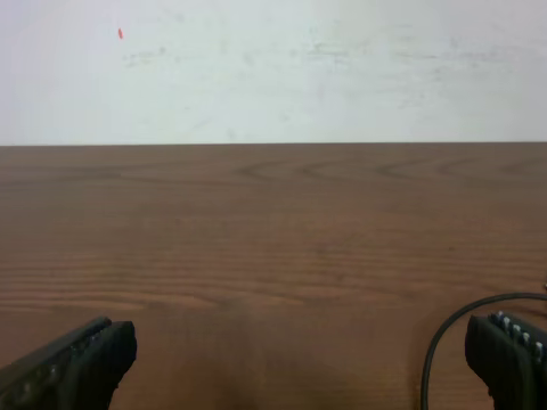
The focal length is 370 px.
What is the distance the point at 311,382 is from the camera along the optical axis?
0.26 meters

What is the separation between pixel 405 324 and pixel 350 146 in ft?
1.18

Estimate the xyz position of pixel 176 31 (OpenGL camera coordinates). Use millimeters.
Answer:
(-134, 242, -528)

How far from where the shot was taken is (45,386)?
0.218ft

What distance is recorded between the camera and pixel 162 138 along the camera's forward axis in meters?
0.61

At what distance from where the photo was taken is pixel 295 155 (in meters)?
0.57

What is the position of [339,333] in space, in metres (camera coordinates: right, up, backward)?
(0.053, -0.103, -0.292)

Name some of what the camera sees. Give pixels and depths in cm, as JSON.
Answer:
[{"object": "pale wall", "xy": [303, 68], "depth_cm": 54.7}]

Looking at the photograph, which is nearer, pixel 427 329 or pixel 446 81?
pixel 427 329

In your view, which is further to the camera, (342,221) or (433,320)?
(342,221)

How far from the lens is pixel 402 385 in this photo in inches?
9.90

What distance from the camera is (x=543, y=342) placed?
0.228 ft

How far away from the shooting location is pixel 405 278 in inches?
13.37

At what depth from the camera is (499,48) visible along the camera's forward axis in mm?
524

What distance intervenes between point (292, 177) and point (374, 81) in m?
0.20

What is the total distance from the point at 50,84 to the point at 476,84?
644mm

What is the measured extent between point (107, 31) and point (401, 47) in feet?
1.37
